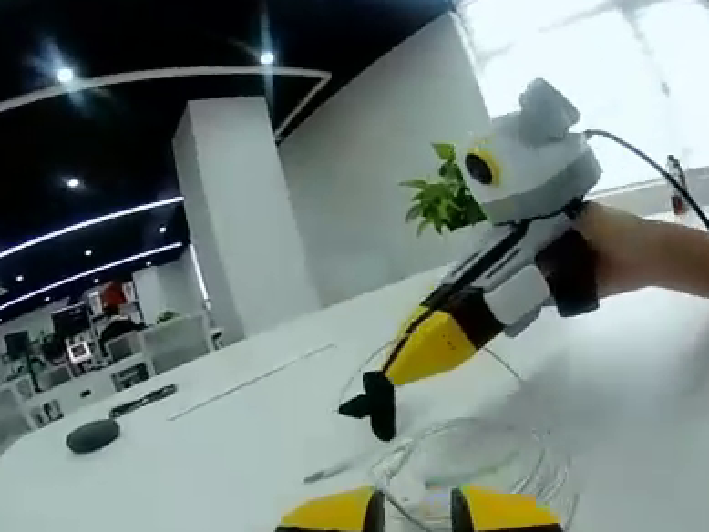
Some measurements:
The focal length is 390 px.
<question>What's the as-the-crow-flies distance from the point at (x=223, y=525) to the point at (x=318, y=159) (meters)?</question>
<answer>Roughly 3.278 m.</answer>
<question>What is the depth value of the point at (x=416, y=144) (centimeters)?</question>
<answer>Roughly 249.8 cm.</answer>
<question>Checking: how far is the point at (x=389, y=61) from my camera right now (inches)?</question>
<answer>Roughly 99.0 in.</answer>
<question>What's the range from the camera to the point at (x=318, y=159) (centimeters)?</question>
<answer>Roughly 325.7 cm.</answer>
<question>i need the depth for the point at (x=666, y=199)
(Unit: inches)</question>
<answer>Roughly 55.5 in.</answer>
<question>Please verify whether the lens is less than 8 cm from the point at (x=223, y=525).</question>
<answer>No.</answer>
